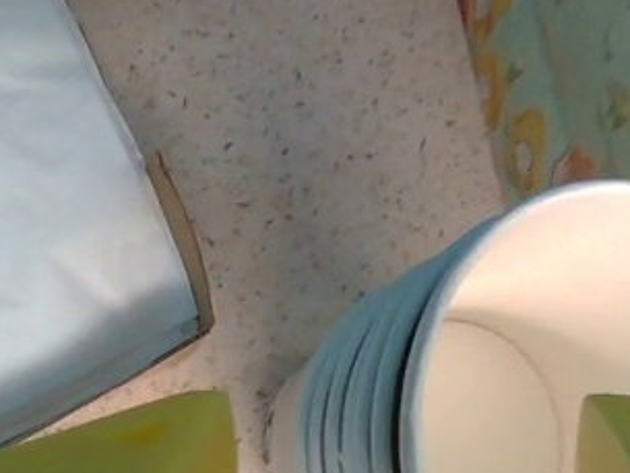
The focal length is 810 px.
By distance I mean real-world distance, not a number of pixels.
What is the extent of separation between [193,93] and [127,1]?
0.160 ft

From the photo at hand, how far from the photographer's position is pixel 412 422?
126 millimetres

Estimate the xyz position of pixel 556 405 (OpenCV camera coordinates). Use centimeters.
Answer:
(6.7, 4.6, 22.2)

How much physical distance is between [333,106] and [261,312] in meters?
0.094

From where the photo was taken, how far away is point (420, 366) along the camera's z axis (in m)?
0.127

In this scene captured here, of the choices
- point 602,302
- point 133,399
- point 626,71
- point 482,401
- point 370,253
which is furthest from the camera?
point 370,253

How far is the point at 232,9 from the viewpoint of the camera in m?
0.347

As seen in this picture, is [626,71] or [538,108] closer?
[626,71]

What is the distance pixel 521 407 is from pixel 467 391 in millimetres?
16

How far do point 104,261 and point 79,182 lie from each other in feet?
0.090

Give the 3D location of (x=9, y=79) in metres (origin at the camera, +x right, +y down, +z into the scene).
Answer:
(-0.102, -0.053, 0.276)

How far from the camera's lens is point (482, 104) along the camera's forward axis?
0.368 meters

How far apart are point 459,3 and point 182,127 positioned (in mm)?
149

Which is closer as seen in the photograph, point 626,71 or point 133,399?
point 626,71

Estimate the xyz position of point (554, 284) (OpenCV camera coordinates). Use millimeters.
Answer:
(56, 11, 186)

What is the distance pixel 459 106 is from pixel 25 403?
21.7cm

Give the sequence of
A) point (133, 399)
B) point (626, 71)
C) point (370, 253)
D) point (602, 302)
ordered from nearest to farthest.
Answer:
point (602, 302) < point (626, 71) < point (133, 399) < point (370, 253)

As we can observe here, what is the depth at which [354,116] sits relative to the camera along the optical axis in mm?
350

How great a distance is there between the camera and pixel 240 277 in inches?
12.63

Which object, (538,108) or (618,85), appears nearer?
(618,85)

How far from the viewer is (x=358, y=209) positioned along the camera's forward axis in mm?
340

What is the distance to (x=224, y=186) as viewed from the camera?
32.8 centimetres

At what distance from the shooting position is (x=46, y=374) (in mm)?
258
